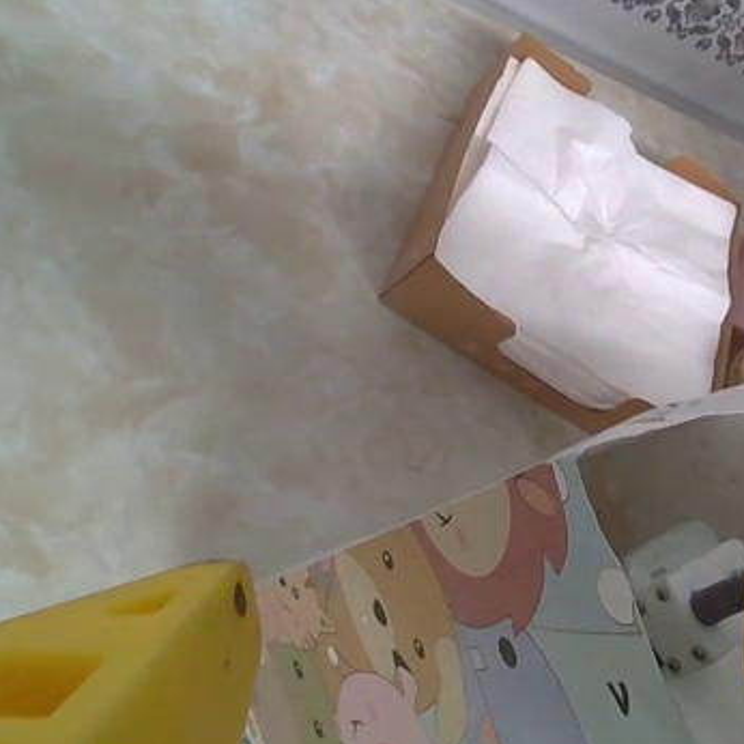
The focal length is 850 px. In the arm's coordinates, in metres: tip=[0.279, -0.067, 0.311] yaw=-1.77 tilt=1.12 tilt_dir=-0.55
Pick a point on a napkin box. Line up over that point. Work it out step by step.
Napkin box: pixel (566, 256)
Going straight down, the gripper lands at: (26, 741)
Gap right in the picture ~ 0.217 m
Gap up in the picture ~ 0.268 m
Picture right, in the arm's axes = (cos(yaw), sin(yaw)) = (cos(-1.77), sin(-1.77)) = (-0.198, -0.980)
Picture up, in the arm's axes = (-sin(yaw), cos(yaw)) = (0.980, -0.198)
Move = gap right * picture right + gap up * picture up = 0.217 * (-0.198, -0.980) + 0.268 * (0.980, -0.198) = (0.220, -0.266) m
Target = tip + move = (0.279, -0.067) + (0.220, -0.266) = (0.499, -0.333) m
Length of the move = sqrt(0.220**2 + (-0.266)**2) = 0.345 m
Lined up before the move (within 0.02 m)? 0.345 >= 0.02, so no
